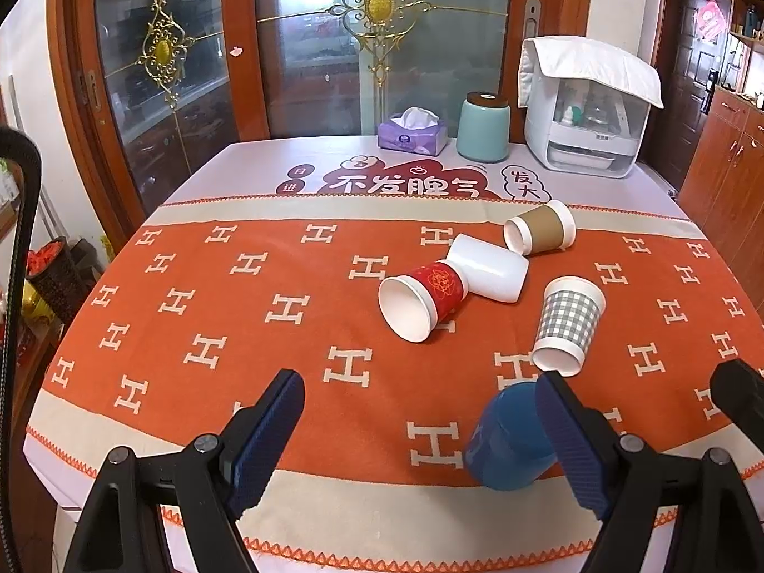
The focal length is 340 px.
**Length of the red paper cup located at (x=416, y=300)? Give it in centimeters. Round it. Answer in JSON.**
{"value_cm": 10}

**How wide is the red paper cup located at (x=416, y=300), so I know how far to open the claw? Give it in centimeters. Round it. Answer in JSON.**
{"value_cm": 6}

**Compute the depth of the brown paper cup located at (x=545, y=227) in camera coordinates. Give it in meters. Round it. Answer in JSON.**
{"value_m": 0.45}

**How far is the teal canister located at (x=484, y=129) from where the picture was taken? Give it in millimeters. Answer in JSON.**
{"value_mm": 663}

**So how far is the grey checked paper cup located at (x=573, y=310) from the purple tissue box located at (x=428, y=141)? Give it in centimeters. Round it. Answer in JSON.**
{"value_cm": 52}

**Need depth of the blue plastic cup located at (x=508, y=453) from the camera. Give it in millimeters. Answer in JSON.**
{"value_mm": 201}

